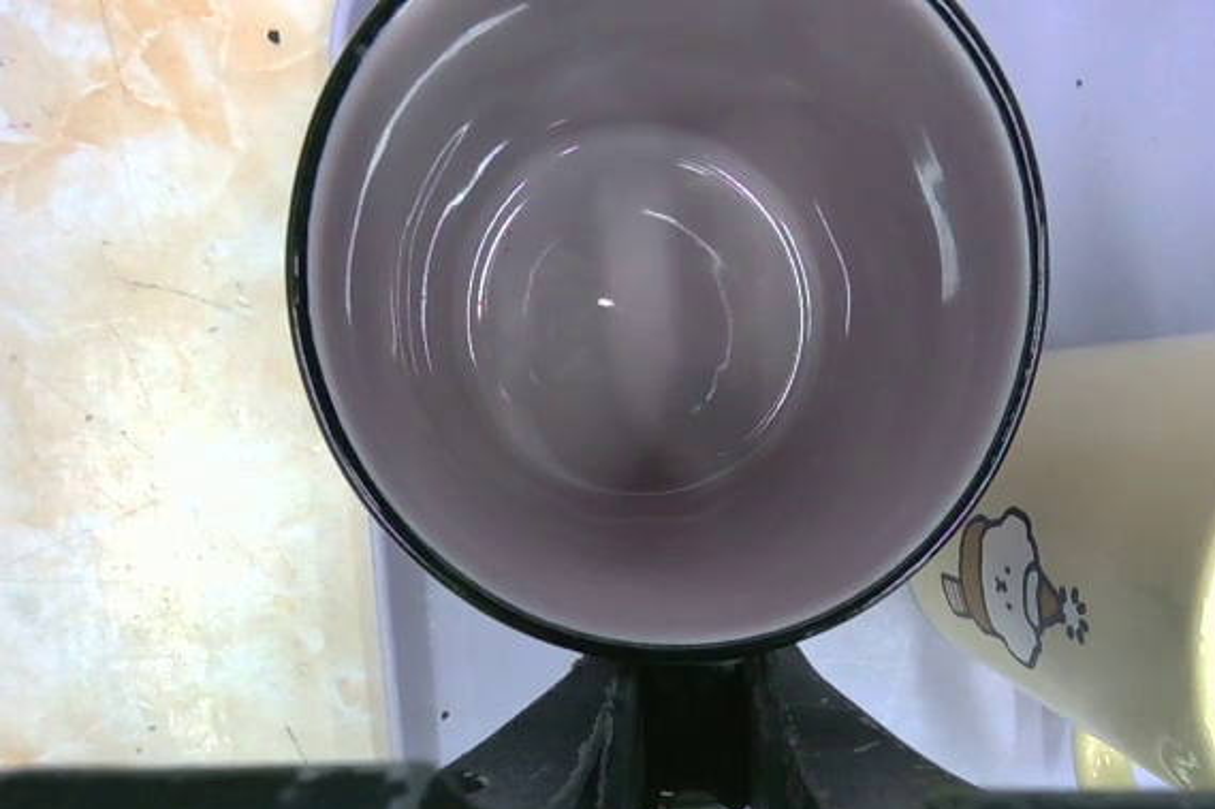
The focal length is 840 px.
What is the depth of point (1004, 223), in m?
0.098
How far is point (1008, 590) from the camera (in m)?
0.147
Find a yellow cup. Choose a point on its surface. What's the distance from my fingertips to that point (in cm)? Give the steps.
Where the fingertips would meet: pixel (699, 621), depth ≈ 14.9 cm
Yellow cup: pixel (1156, 566), depth ≈ 11.2 cm
Forward = object depth − fingertip depth = 11.2 − 14.9 = -3.7 cm
Right of the fingertips ≈ 6.1 cm
Down from the fingertips ≈ -1.2 cm
Straight-line distance = √(forward² + right² + down²) = √((-3.7)² + 6.1² + (-1.2)²) = 7.2 cm
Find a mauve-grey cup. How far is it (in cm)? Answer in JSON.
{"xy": [667, 282], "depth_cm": 13.4}
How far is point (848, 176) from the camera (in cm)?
11.4
